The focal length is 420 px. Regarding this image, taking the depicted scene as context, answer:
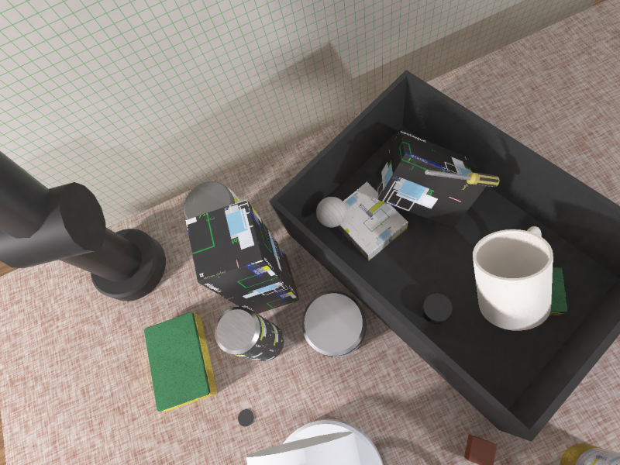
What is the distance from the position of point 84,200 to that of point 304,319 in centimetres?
30.9

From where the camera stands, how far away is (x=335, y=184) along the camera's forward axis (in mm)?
631

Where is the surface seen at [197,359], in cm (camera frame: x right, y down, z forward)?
(-15.2, 17.2, 56.7)

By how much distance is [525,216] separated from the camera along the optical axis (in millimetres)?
593

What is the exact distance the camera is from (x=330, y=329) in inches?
21.64

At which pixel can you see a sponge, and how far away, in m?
(179, 362), 0.569 m

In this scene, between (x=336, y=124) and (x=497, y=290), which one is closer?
(x=497, y=290)

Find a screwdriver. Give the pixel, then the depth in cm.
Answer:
(470, 178), 50.3 cm

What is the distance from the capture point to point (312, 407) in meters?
0.553

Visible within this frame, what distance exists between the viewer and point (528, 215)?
59.3cm

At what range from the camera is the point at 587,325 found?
0.501 meters

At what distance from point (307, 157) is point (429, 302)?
0.301 metres

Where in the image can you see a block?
[480,451]

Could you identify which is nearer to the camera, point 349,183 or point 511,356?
point 511,356

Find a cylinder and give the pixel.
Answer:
(436, 308)

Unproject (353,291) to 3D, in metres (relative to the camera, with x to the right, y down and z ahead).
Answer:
(0.059, 0.082, 0.577)

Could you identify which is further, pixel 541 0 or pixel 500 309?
pixel 541 0

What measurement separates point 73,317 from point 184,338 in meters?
0.207

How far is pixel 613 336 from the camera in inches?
16.54

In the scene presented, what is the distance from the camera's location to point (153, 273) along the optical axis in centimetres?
62.3

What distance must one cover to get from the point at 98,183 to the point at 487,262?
26.91 inches
